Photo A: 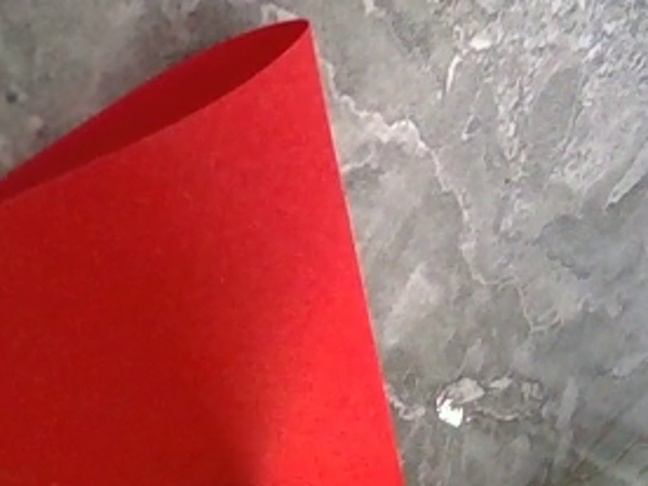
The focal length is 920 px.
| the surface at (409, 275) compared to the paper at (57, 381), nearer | the paper at (57, 381) |
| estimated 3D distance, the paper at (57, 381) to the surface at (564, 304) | 8.3 centimetres |
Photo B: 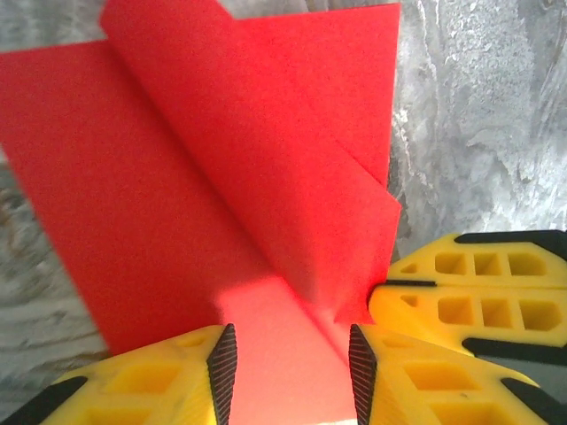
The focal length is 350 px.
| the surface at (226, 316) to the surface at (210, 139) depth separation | 2.4 centimetres |
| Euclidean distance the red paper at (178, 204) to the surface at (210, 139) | 1.5 centimetres |
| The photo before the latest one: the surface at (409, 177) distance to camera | 9.5 centimetres |
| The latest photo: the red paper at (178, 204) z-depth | 7.4 centimetres |
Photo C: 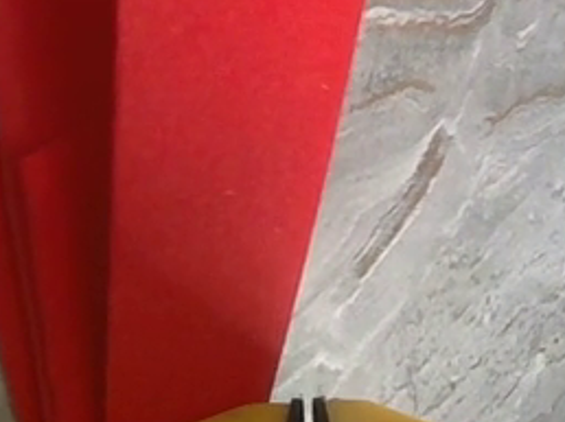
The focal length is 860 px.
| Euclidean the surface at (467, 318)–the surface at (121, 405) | 7.5 centimetres |
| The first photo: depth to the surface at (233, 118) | 7.1 centimetres |
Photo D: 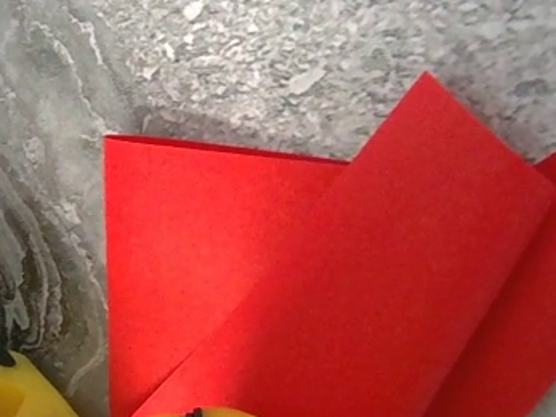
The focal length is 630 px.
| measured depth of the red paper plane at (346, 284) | 8.4 centimetres |
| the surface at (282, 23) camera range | 9.1 centimetres |
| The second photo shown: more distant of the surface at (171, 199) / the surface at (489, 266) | the surface at (489, 266) |
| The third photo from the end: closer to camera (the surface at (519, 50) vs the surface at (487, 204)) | the surface at (519, 50) |
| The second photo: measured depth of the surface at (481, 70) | 14.1 centimetres |
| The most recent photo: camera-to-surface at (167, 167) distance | 10.2 centimetres |
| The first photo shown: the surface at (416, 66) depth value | 8.9 centimetres |
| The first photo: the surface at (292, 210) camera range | 7.9 centimetres |
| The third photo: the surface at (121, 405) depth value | 7.8 centimetres |
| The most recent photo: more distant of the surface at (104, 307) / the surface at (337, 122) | the surface at (104, 307) |
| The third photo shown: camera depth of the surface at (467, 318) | 13.9 centimetres |
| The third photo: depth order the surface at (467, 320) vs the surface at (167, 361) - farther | the surface at (467, 320) |
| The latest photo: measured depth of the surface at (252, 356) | 9.3 centimetres |
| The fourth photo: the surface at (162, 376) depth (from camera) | 11.0 centimetres |
